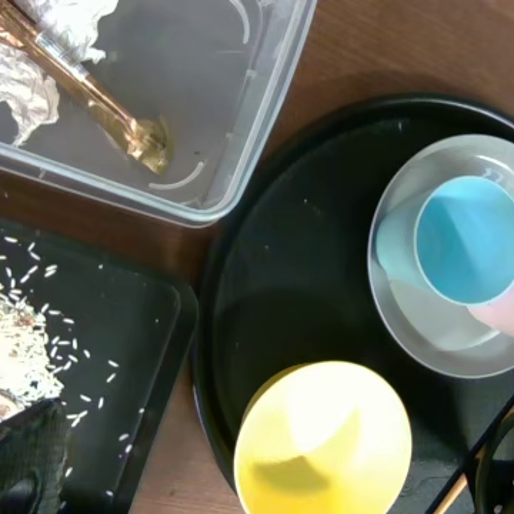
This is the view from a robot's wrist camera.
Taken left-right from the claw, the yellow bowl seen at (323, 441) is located 0.019 m right.
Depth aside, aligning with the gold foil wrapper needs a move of 0.157 m left and 0.072 m up.
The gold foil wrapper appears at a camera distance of 0.250 m.
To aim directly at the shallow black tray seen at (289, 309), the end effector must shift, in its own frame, down.
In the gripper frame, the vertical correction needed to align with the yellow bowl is 0.200 m down.
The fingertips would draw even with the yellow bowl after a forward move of 0.177 m.
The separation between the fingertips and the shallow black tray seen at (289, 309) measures 0.245 m.
